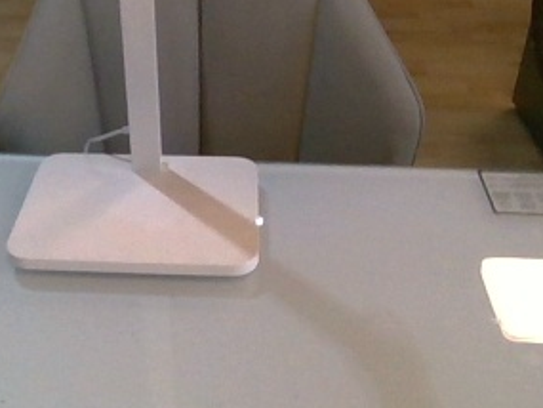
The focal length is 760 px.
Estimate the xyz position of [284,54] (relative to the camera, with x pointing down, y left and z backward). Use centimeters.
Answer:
(-18.2, -1.5, -91.9)

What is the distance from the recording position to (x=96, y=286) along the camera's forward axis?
25.95 inches

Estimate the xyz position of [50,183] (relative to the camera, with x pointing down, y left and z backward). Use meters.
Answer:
(-0.020, 0.221, -0.742)

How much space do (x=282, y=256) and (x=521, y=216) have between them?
9.63 inches

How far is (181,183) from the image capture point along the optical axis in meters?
0.754

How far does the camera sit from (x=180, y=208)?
718mm

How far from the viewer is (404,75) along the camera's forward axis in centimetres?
89.1

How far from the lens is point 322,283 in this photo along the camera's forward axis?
2.232ft

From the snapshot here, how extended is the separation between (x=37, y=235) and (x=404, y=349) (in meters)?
0.333

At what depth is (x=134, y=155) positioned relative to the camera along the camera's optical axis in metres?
0.739

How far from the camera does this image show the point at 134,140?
2.350 feet

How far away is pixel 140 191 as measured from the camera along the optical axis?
73.8 cm

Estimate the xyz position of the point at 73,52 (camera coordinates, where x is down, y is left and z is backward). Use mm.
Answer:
(-179, 234, -869)

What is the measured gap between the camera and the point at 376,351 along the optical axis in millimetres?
616
